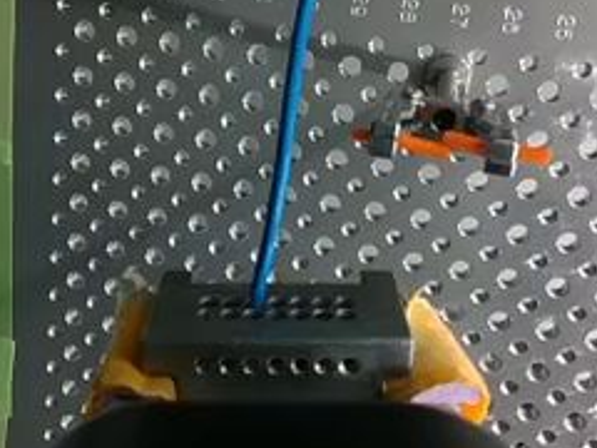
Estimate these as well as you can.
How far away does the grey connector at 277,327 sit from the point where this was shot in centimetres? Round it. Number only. 12
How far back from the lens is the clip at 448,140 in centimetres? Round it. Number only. 16
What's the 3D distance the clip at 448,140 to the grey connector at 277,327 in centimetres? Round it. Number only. 6
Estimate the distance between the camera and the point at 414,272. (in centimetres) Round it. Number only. 33
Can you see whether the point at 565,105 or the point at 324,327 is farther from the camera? point at 565,105
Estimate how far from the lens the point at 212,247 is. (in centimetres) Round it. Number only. 35
